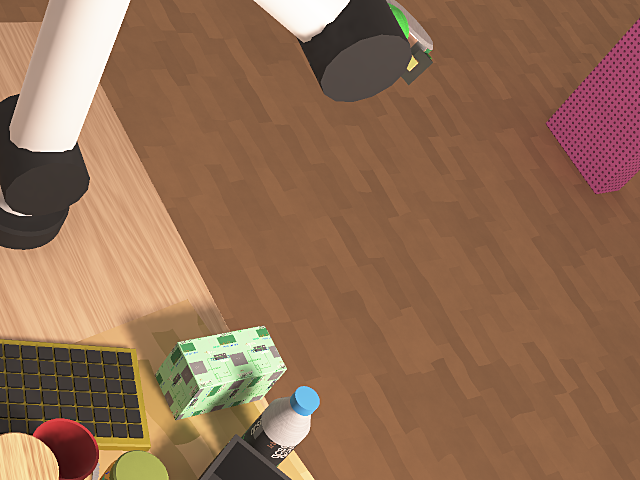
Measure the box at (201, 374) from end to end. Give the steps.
Actual span ≈ 14.6 cm
Endpoints: (159, 385), (280, 356)
Apparent span = √((280 − 159)² + (385 − 356)²) = 124 px
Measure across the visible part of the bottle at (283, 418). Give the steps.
Actual span ≈ 5.2 cm
Endpoints: (269, 406), (304, 437)
Apparent span = √((304 − 269)² + (437 − 406)²) = 47 px
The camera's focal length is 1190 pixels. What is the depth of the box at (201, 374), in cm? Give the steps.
Distance from the camera = focal length × actual span / apparent span = 1190 × 14.6 / 124 = 140.1 cm
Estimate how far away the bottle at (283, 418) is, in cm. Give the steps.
Distance from the camera = focal length × actual span / apparent span = 1190 × 5.2 / 47 = 131.7 cm
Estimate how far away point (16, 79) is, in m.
1.605
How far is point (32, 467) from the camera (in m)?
1.125
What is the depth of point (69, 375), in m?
1.341
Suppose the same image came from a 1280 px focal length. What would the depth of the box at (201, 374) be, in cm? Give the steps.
Distance from the camera = focal length × actual span / apparent span = 1280 × 14.6 / 124 = 150.7 cm
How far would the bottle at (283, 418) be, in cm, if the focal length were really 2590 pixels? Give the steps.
Distance from the camera = focal length × actual span / apparent span = 2590 × 5.2 / 47 = 286.6 cm
